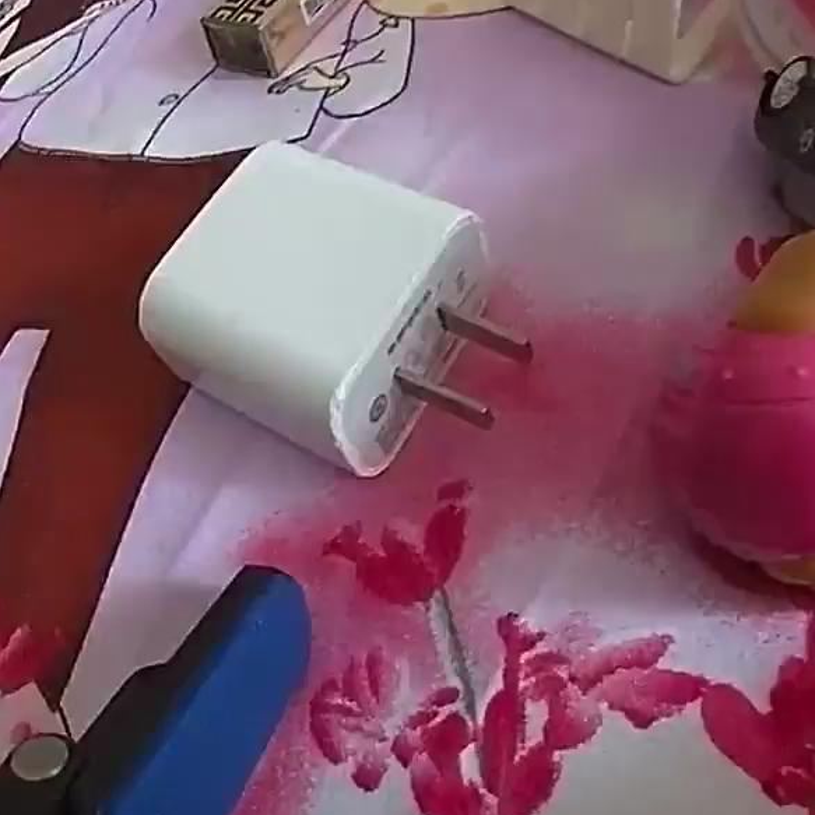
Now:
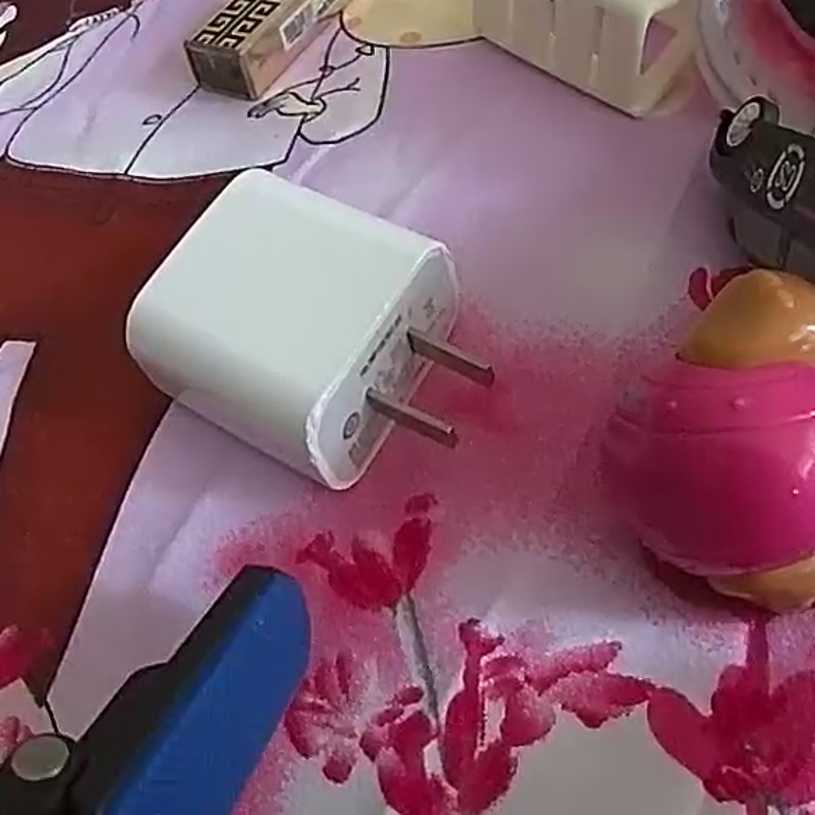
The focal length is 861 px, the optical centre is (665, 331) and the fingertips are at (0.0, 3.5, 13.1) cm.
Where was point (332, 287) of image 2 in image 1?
[356, 260]
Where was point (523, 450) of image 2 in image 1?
[564, 430]
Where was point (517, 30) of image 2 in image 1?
out of view
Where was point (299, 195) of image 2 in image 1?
[322, 165]
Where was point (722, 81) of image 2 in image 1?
[763, 43]
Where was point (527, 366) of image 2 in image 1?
[567, 341]
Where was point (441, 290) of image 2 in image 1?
[472, 262]
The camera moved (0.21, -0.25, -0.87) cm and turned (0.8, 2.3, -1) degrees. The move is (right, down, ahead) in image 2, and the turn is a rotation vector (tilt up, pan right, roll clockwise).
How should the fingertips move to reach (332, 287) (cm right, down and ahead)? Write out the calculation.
In image 1: (356, 260)
Lens distortion: large, but it mostly cancels out here
With the camera's turn undone = (356, 260) rotated by (-0.8, -2.3, 1) degrees = (318, 265)
Disparity in y = 265 - 287 = -22 px
Pixels from centre = 265 - 331 = -66 px
Depth = (focal length × move down - pixels from centre × move ahead) / disparity = (861 × (-0.25) - (-66) × (-0.87)) / (-22) = (-215.25 - 57.42) / (-22) = -272.67 / (-22) = 12.4 cm
Right of the camera ≈ -5.1 cm
Down from the camera ≈ -0.7 cm
From the fingertips = (right, down, depth) - fingertips = (-5.1, -0.7, 12.4) - (0.0, 3.5, 13.1) = (-5.1, -4.2, -0.7) cm
Between the fingers? no
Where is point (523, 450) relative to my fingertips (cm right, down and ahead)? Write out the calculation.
In image 1: (564, 430)
Lens distortion: small
With the camera's turn undone = (564, 430) rotated by (-0.8, -2.3, 1) degrees = (527, 441)
Disparity in y = 441 - 450 = -9 px, too small to triangulate
Estimated depth ≈ 13.7 cm
Right of the camera = (x - centre x) × depth / focal length = (523 - 665) × 13.7 / 861 = -2.3 cm
Down from the camera = (y - centre y) × depth / focal length = (450 - 331) × 13.7 / 861 = 1.9 cm
From the fingertips = (right, down, depth) - fingertips = (-2.3, 1.9, 13.7) - (0.0, 3.5, 13.1) = (-2.3, -1.6, 0.6) cm
Between the fingers? maybe
